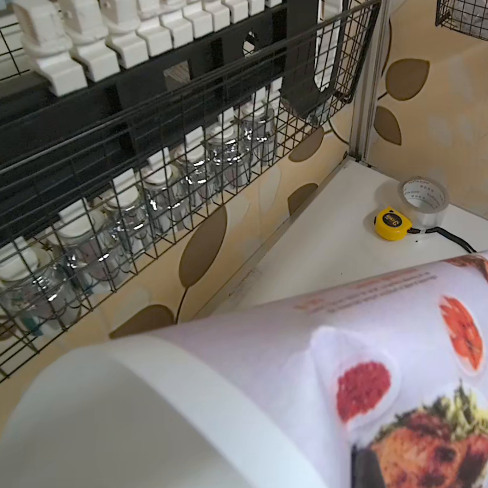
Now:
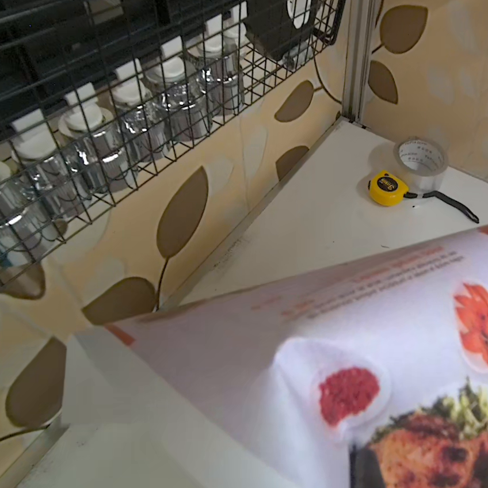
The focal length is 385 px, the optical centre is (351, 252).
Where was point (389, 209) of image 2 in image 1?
[393, 244]
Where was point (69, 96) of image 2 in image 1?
[151, 158]
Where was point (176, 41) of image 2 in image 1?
[231, 110]
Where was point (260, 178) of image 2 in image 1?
[273, 213]
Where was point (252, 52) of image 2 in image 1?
[285, 113]
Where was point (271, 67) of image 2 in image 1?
[300, 124]
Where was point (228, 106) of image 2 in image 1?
[265, 159]
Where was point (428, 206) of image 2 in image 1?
[430, 241]
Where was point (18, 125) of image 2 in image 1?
[115, 182]
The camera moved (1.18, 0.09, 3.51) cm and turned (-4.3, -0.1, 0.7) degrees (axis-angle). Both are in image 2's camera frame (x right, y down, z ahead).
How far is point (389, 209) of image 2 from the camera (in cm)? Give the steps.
In image 1: (393, 244)
Lens distortion: small
Without the rotation = (393, 244) rotated by (4.3, 0.1, -0.7) degrees = (394, 214)
Disparity in x = 394 − 389 = 5 px, too small to triangulate
Estimated depth ≈ 64.6 cm
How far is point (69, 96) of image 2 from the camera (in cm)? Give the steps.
In image 1: (151, 158)
Lens distortion: small, but non-square pixels can throw off triangulation
Estimated depth ≈ 15.1 cm
